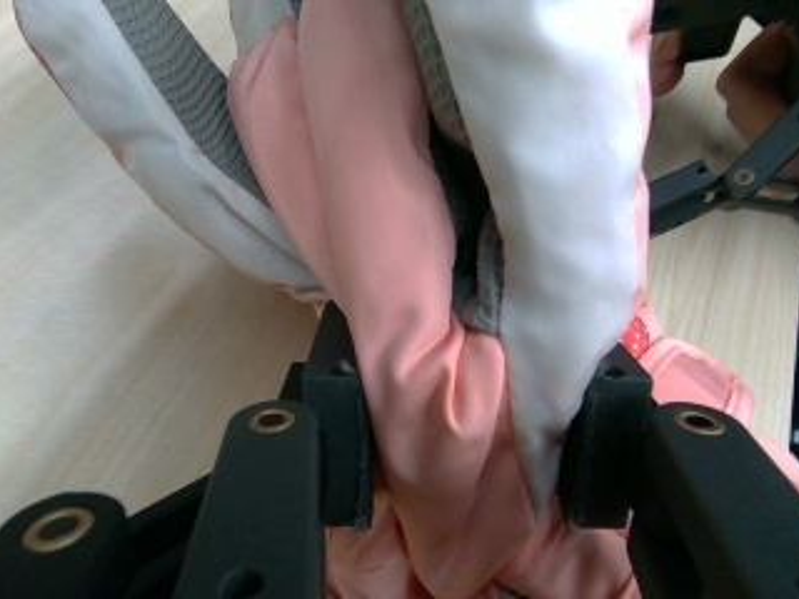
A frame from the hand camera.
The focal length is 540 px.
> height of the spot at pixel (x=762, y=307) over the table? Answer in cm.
0.0 centimeters.
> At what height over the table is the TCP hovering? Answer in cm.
5.2 centimeters.
